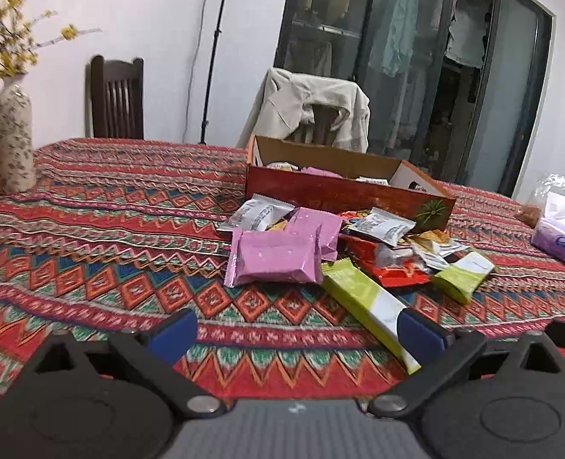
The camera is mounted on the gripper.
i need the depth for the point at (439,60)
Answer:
75 inches
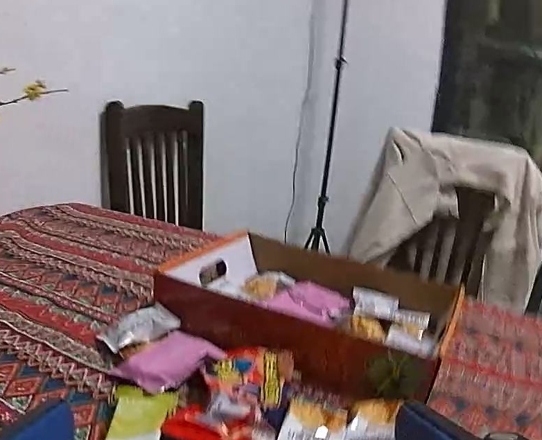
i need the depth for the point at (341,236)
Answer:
85 inches
